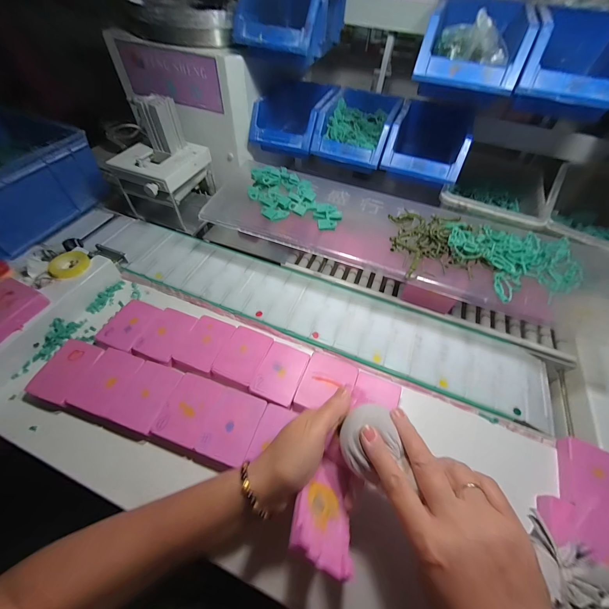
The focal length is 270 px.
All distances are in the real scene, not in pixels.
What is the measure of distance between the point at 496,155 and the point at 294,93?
1.414 feet

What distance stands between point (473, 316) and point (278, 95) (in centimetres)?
57.3

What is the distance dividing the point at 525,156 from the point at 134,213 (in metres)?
0.788

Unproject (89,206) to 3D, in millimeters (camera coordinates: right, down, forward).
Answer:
(-455, -208, 579)

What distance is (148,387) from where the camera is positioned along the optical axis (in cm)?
34.7

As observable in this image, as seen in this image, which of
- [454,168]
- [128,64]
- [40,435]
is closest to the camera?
[40,435]

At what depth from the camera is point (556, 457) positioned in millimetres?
339

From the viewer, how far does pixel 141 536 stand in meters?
0.214

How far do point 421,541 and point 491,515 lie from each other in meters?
0.053

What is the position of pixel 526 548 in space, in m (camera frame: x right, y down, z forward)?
(0.146, 0.161, 0.180)

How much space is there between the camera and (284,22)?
50.0 centimetres

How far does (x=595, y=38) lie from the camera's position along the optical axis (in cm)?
38.6

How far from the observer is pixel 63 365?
1.169 feet

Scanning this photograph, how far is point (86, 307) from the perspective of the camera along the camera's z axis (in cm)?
42.6

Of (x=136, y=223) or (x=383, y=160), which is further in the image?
(x=136, y=223)

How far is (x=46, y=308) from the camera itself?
0.376 m

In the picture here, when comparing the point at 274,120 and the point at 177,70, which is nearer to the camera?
the point at 177,70

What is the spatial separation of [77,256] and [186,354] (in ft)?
0.808

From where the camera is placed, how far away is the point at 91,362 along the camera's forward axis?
0.361 meters

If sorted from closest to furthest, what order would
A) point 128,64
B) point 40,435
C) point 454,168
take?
point 40,435 → point 454,168 → point 128,64

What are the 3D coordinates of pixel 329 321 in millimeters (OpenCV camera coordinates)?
(39, 26, 429)

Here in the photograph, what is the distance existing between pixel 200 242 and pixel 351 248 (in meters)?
0.288

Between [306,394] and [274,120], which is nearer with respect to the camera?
[306,394]
